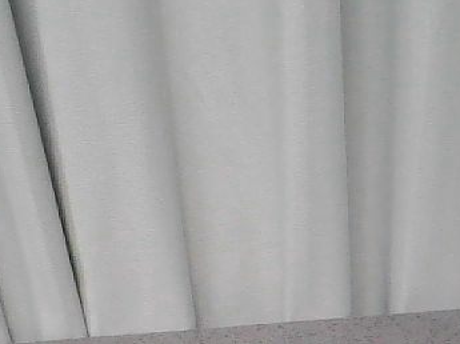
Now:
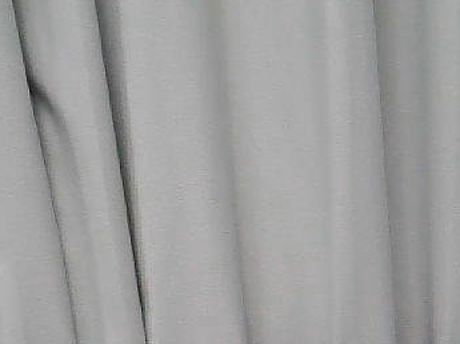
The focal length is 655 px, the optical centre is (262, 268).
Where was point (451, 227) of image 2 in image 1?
[414, 189]
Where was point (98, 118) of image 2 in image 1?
[7, 69]
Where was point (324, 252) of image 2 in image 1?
[277, 216]
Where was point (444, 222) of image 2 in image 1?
[407, 183]
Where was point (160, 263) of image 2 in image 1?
[94, 235]
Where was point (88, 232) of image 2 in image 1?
[8, 201]
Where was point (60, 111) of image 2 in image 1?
out of view
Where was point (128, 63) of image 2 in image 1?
[39, 2]
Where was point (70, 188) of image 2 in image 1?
out of view
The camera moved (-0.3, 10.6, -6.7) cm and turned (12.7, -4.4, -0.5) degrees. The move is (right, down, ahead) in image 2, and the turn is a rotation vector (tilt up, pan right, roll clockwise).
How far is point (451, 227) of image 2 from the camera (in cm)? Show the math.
Same point in image 1: (414, 189)
Lens distortion: small
With the camera's turn undone = (414, 189) rotated by (-12.7, 4.4, 0.5) degrees = (468, 336)
Shift in y = 336 - 227 = 109 px
Pixels from centre = 336 - 268 = 68 px
Depth = (focal length * move down - pixels from centre * move ahead) / shift = (655 * 10.6 - 68 * (-6.7)) / 109 = (6943 - (-455.6)) / 109 = 7398.6 / 109 = 67.9 cm
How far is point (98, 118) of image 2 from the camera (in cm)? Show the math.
Same point in image 1: (7, 69)
Lens distortion: small
With the camera's turn undone = (7, 69) rotated by (-12.7, 4.4, 0.5) degrees = (73, 221)
Shift in y = 221 - 118 = 103 px
Pixels from centre = 221 - 268 = -47 px
Depth = (focal length * move down - pixels from centre * move ahead) / shift = (655 * 10.6 - (-47) * (-6.7)) / 103 = (6943 - 314.9) / 103 = 6628.1 / 103 = 64.4 cm
